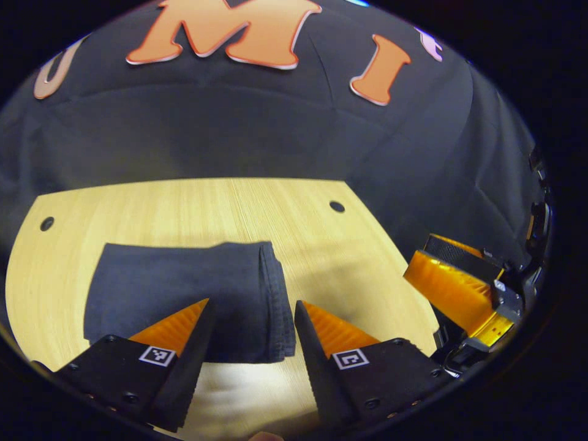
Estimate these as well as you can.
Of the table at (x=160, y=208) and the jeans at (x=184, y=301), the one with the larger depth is the table.
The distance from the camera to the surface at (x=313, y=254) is 16.7 in.
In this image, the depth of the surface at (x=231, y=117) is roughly 14.8 in.
